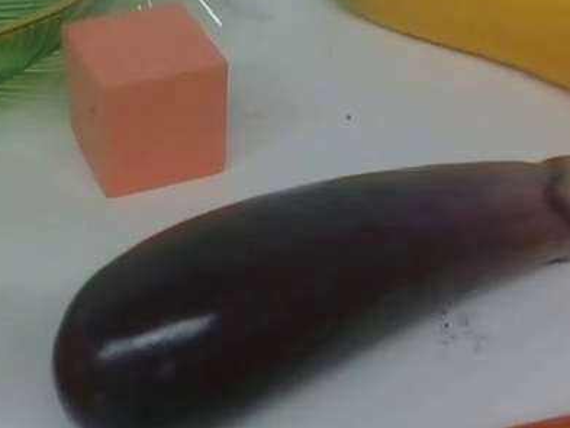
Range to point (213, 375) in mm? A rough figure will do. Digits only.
266
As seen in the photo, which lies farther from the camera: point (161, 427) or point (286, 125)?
point (286, 125)
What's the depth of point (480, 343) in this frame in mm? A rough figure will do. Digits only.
315
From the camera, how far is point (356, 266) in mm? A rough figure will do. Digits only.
282
